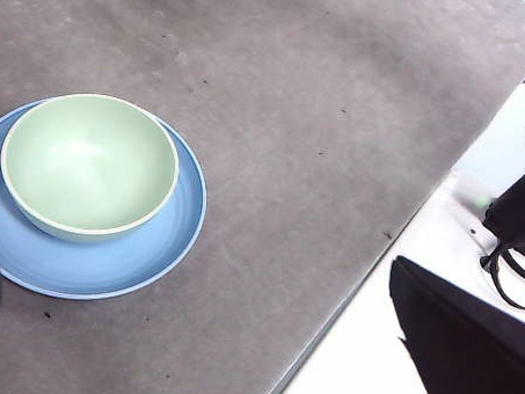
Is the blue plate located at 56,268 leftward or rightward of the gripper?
To bring the tool in line with the blue plate located at 56,268, nudge it left.

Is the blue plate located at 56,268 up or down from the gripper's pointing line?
In the end effector's frame, the vertical direction toward the blue plate located at 56,268 is down.

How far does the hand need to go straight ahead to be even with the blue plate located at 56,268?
The approach depth from the fingertips to the blue plate located at 56,268 is about 24.7 centimeters.

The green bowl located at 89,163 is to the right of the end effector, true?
no

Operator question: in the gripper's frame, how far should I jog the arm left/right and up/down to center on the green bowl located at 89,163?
The sideways and vertical offset from the gripper's axis to the green bowl located at 89,163 is 9.8 centimeters left and 10.9 centimeters down.

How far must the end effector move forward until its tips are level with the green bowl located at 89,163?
Projected onto the approach axis, the distance from the fingertips to the green bowl located at 89,163 comes to 33.4 centimeters.

